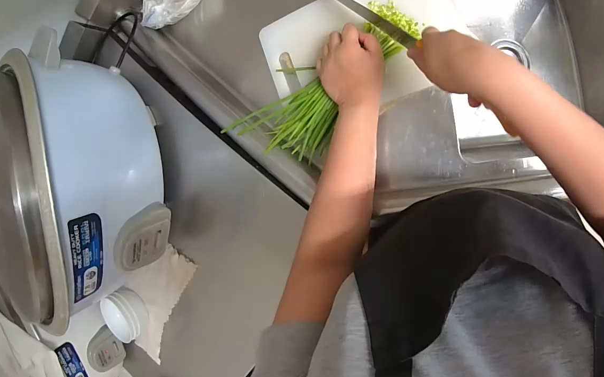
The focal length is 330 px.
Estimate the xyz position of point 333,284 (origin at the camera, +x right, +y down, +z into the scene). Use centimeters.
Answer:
(2.9, 9.5, 31.1)

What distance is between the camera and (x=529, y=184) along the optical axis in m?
0.369

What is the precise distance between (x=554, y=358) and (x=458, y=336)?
68 mm

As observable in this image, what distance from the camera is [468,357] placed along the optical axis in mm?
167

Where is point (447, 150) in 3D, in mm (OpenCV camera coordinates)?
(205, -56, 431)

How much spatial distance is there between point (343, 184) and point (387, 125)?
0.566 ft

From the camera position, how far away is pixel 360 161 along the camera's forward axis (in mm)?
382

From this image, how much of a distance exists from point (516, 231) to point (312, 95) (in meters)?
0.342

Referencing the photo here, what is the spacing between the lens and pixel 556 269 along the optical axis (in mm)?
156

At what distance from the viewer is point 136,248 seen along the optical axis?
0.431 metres

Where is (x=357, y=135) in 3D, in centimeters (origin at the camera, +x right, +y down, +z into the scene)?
(6.6, -6.5, 38.8)

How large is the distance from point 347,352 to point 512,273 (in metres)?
0.135

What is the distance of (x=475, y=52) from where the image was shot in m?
0.236

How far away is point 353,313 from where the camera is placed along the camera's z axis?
0.234 metres

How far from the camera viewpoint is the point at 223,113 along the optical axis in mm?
488

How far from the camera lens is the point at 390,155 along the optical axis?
0.517 m
